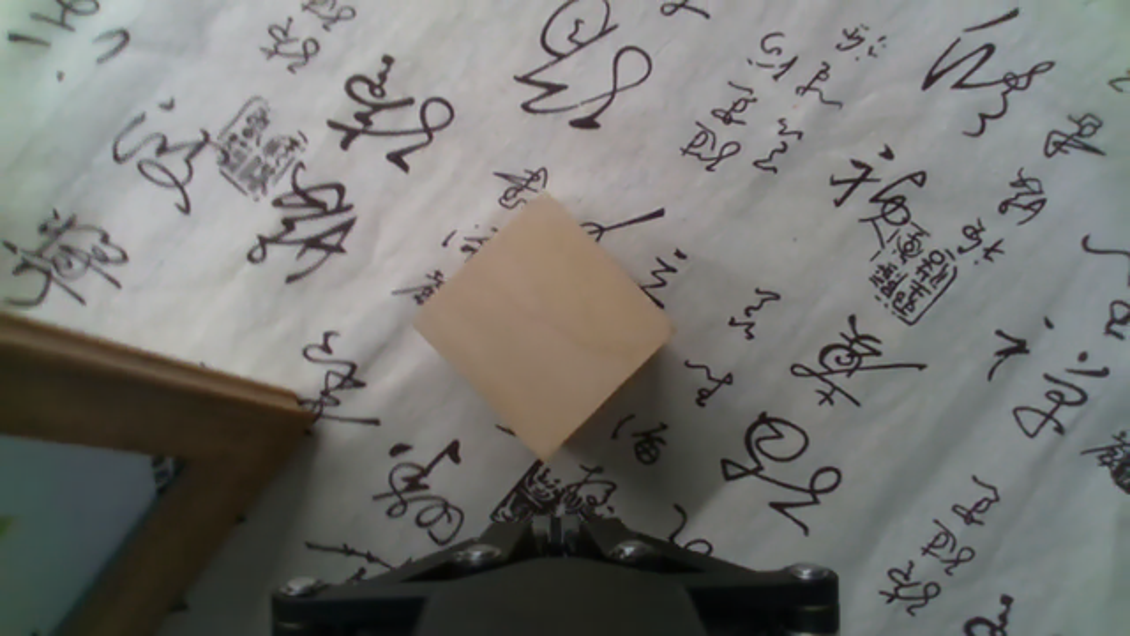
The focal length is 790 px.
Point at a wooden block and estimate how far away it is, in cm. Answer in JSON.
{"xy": [542, 327], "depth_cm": 24.6}
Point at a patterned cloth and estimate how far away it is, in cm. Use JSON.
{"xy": [919, 159], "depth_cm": 30.9}
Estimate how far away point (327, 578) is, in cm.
30.3
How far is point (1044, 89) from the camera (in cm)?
31.1
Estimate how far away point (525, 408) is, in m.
0.245
